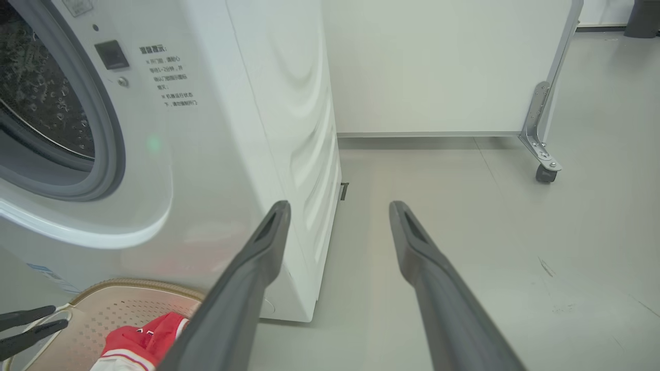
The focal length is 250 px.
When the spot at pixel column 204, row 52 and the grey drum gasket seen at column 110, row 155 are compared by distance to the camera, the closer is the spot at pixel column 204, row 52.
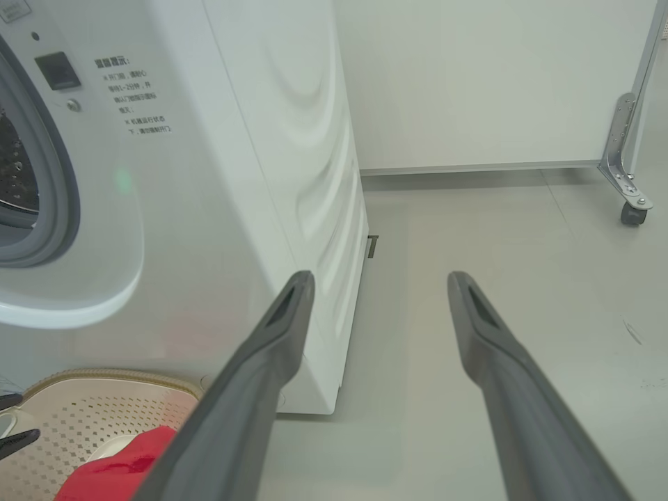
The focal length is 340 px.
When the spot at pixel column 505, row 385 and the basket seen at column 96, row 411 are compared by distance to the camera, the closer is the spot at pixel column 505, row 385.
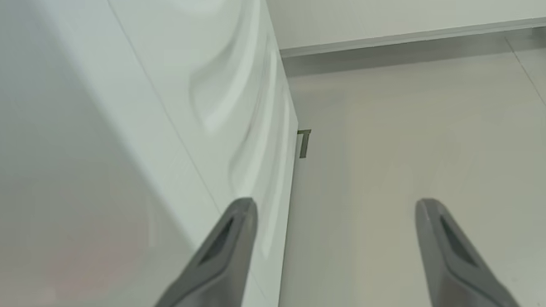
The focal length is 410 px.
When the spot at pixel column 393, row 196 and the spot at pixel column 514, row 3 are compared by distance to the camera, the closer is the spot at pixel column 393, row 196.
